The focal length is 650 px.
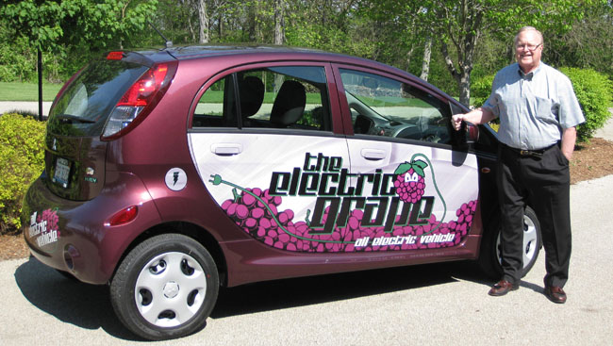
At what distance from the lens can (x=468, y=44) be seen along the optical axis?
1298cm

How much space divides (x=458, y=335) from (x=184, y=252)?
182cm

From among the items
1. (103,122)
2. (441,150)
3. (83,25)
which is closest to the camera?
(103,122)

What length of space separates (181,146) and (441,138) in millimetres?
2040

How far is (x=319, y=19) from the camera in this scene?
20.5 m

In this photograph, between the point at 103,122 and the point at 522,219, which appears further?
the point at 522,219

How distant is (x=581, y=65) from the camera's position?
27.8 meters

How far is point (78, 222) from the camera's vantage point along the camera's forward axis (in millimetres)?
3666

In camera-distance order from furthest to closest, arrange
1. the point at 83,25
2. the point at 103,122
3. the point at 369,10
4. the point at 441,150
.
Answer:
the point at 369,10 → the point at 83,25 → the point at 441,150 → the point at 103,122

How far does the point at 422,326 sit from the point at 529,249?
1.52 meters

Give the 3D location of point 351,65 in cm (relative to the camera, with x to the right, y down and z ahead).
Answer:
(31, -74, 449)

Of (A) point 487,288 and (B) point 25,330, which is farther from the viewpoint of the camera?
(A) point 487,288

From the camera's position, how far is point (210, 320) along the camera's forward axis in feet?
14.2

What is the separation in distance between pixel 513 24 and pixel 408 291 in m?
7.84

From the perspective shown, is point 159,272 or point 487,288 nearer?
point 159,272

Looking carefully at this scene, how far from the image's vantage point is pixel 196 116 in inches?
152

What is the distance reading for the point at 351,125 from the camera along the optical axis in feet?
14.3

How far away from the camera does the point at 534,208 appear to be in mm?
4953

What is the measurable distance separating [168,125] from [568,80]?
2806mm

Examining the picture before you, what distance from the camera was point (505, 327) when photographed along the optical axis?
433 cm

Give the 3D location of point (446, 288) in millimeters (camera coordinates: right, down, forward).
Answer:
(1105, 908, 5137)

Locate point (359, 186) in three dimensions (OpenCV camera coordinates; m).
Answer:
(0.36, 0.09, 4.36)

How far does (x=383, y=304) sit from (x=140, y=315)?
1811 mm
